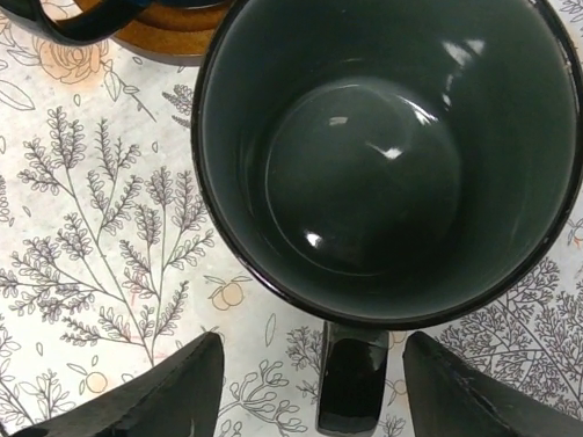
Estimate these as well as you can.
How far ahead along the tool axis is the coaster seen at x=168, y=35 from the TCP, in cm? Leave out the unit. 11.7
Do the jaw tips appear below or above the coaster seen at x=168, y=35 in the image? below
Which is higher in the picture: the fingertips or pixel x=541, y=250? pixel x=541, y=250
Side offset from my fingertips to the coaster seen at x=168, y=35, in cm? 5.7 to the left
